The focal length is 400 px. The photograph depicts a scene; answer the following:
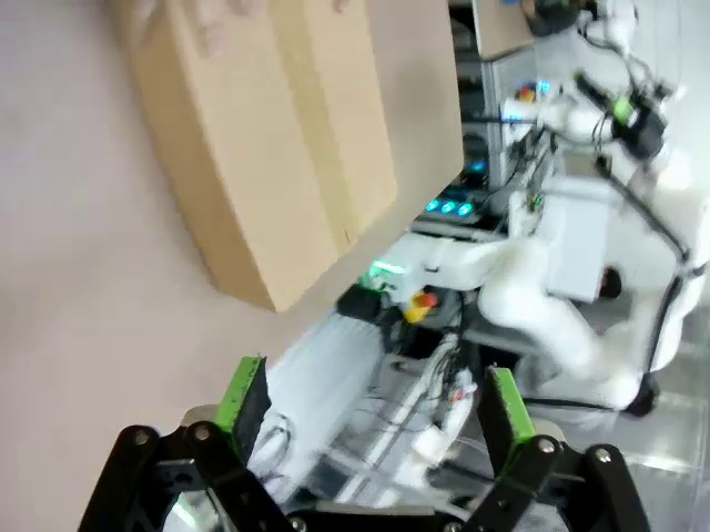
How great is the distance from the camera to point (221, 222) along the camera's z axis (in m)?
0.357

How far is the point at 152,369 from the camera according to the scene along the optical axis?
0.391 metres

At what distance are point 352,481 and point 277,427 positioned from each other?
26.8cm

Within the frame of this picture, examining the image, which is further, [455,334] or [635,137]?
[455,334]

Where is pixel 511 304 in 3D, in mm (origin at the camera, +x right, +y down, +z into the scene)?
(308, 64, 752)

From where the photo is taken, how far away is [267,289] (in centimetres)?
38.1

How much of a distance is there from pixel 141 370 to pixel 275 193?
23.7cm

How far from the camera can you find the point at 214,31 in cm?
26.8

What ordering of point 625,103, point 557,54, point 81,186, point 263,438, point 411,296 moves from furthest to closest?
1. point 557,54
2. point 411,296
3. point 263,438
4. point 625,103
5. point 81,186

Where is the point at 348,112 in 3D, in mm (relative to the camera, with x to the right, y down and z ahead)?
(-7, -178, 424)

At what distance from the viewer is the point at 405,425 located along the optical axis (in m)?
1.019

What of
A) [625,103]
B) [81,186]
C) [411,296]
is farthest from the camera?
[411,296]

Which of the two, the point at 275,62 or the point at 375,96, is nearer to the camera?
the point at 275,62

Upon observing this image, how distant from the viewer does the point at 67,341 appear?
30.8 centimetres

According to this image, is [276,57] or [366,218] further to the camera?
[366,218]

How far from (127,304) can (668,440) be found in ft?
10.128

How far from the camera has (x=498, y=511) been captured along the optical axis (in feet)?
0.228

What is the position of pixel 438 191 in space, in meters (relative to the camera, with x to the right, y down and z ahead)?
(0.186, -0.180, 0.873)

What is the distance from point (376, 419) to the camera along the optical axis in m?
1.033

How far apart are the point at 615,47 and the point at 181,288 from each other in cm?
179.0

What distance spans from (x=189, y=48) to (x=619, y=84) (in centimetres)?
296.1

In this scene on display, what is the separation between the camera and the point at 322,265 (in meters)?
0.436

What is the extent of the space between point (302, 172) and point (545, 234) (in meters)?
1.853
